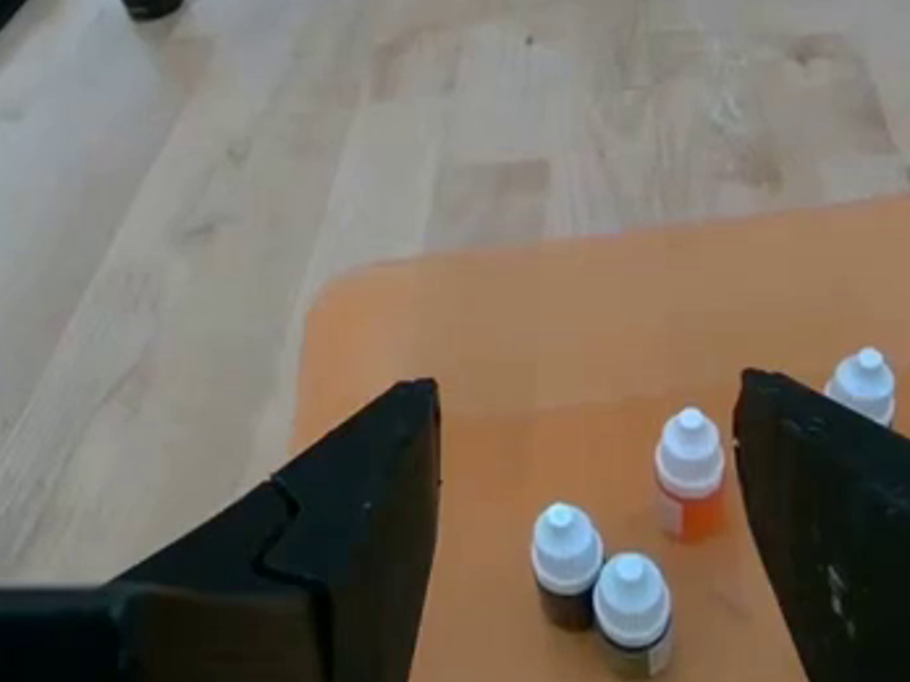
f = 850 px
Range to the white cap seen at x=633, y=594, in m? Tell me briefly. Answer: The z-distance from the camera to the white cap seen at x=633, y=594 is 0.189m.
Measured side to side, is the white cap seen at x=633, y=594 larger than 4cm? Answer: no
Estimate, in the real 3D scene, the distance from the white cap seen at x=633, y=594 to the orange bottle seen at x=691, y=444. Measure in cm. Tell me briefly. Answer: The white cap seen at x=633, y=594 and the orange bottle seen at x=691, y=444 are 3.9cm apart.
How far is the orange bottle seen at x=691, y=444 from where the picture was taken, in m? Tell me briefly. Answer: Looking through the camera, the orange bottle seen at x=691, y=444 is about 0.210m away.
